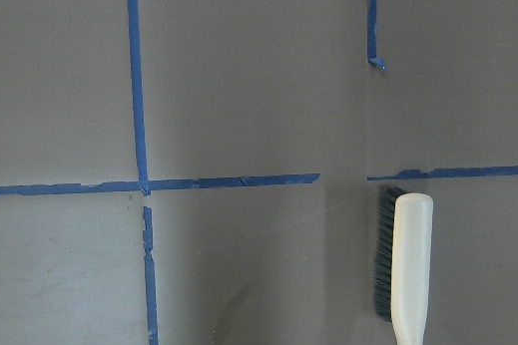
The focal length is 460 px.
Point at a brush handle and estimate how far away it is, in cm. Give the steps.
Pixel: (413, 208)
Edges: (392, 322), (424, 324)
Span in the image = sqrt((424 - 392)**2 + (324 - 322)**2) = 32 px
True span ~ 3.2 cm
Distance from the camera = focal length * true span / span in the image = 460 * 3.2 / 32 = 46.0 cm
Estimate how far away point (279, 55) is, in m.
0.476
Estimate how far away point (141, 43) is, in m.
0.461
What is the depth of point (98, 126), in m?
0.466
